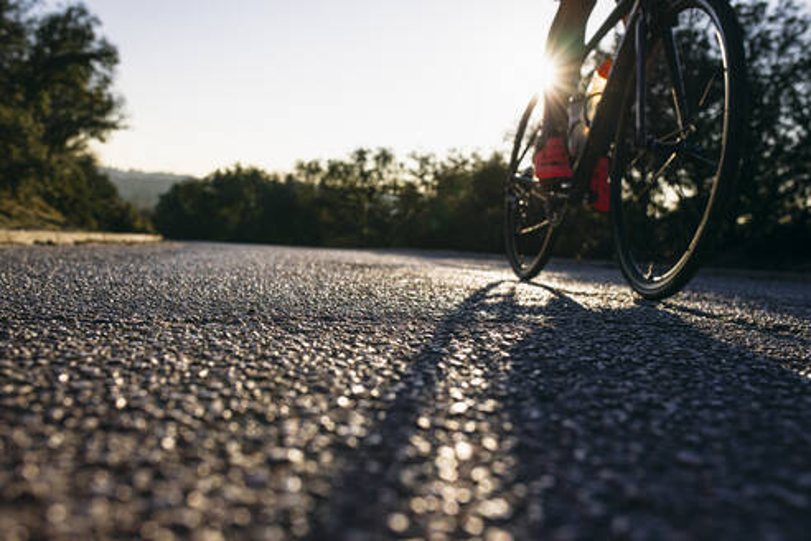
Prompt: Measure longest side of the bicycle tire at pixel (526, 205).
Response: I'd guess 0.63 m.

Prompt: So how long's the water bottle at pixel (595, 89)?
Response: It measures roughly 0.19 m.

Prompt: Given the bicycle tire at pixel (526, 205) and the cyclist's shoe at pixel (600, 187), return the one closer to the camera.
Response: That would be the cyclist's shoe.

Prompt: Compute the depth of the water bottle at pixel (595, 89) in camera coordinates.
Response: About 1.78 m.

